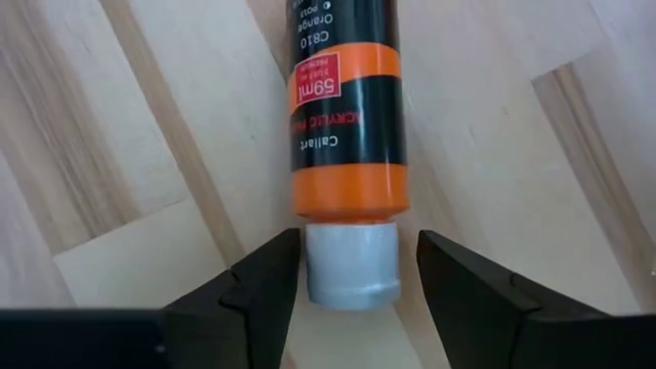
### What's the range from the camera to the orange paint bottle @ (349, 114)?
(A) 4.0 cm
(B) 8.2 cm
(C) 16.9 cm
B

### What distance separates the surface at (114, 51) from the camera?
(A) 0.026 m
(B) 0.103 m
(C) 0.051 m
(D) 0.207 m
B

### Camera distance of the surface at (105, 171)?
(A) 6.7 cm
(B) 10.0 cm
B

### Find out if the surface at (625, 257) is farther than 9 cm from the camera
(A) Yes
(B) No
A

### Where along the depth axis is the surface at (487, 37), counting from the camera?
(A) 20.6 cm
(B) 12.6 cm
B

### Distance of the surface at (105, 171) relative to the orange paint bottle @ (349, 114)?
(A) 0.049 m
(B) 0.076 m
B

